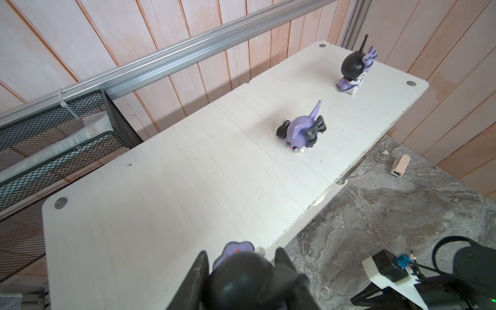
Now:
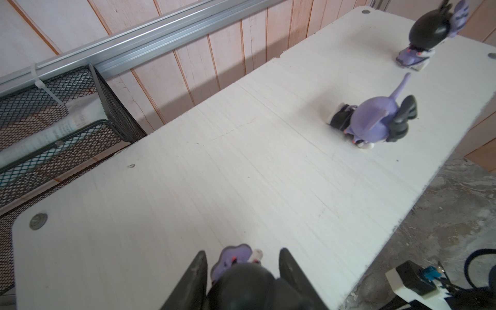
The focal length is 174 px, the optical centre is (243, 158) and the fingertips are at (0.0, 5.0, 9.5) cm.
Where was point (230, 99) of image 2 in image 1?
[206, 115]
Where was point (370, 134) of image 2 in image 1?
[296, 142]
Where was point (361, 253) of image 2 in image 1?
[283, 223]
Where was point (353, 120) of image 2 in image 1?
[287, 132]
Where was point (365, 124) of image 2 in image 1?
[291, 135]
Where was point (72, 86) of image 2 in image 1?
[87, 105]
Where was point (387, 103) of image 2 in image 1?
[306, 120]
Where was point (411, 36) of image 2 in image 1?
[342, 69]
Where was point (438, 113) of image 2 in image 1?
[358, 126]
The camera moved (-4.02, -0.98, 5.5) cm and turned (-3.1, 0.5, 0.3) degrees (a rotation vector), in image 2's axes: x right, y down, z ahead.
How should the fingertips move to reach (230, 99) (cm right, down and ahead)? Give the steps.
Match in image 1: (206, 115)
Lens distortion: small
Without the rotation = (206, 115) rotated by (3.1, -0.5, -0.3) degrees = (204, 105)
Shift in x = 204 − 230 = -26 px
Pixels from centre = 204 − 243 = -39 px
Depth = (focal length × move right − pixels from centre × move ahead) ÷ shift = (174 × (-4.02) − (-39) × 5.5) ÷ (-26) = (-699.48 − (-214.5)) ÷ (-26) = -484.98 ÷ (-26) = 18.7 cm
Right of the camera ≈ -1.5 cm
Down from the camera ≈ -6.0 cm
Offset = (right, down, depth) − fingertips = (-1.5, -6.0, 18.7) − (0.0, 5.0, 9.5) = (-1.5, -11.0, 9.2) cm
Between the fingers? no
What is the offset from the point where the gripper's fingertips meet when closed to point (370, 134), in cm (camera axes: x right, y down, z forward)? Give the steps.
Match in image 1: (296, 142)
Lens distortion: small
Without the rotation = (296, 142) rotated by (3.1, -0.5, -0.3) degrees = (295, 132)
Shift in x = 295 − 370 = -75 px
Pixels from centre = 295 − 243 = 52 px
Depth = (focal length × move right − pixels from centre × move ahead) ÷ shift = (174 × (-4.02) − 52 × 5.5) ÷ (-75) = (-699.48 − 286) ÷ (-75) = -985.48 ÷ (-75) = 13.1 cm
Right of the camera = (x − centre x) × depth ÷ focal length = (370 − 243) × 13.1 ÷ 174 = 9.6 cm
Down from the camera = (y − centre y) × depth ÷ focal length = (134 − 158) × 13.1 ÷ 174 = -1.8 cm
Offset = (right, down, depth) − fingertips = (9.6, -1.8, 13.1) − (0.0, 5.0, 9.5) = (9.6, -6.8, 3.6) cm
Between the fingers? no
